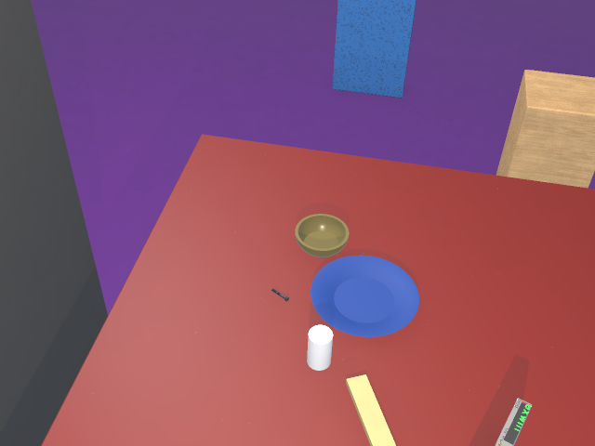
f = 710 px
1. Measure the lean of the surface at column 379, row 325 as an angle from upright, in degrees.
68
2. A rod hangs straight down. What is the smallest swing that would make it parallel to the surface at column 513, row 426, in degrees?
90
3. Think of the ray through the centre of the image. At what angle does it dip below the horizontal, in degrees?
43
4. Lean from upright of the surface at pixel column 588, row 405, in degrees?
90
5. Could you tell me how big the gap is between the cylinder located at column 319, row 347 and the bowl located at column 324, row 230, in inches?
6
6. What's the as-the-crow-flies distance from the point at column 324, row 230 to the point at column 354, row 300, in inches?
6
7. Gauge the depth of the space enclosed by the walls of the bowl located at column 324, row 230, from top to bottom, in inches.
1
